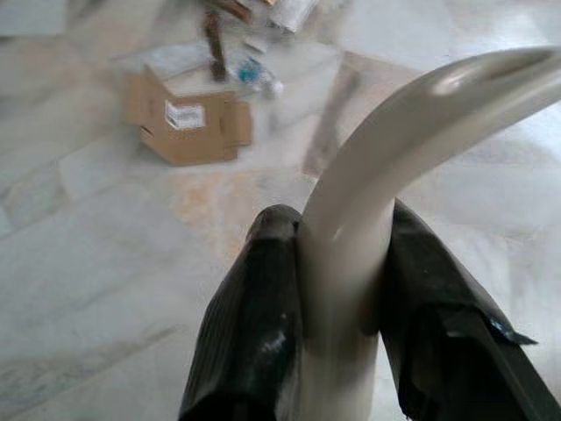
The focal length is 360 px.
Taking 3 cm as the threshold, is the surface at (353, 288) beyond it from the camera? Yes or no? yes
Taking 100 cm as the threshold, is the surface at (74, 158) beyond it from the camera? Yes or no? no
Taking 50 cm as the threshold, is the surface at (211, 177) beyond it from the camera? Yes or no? yes
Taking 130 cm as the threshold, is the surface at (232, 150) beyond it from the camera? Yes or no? no
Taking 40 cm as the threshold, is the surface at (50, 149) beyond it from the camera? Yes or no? yes
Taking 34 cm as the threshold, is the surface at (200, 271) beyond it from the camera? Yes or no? yes
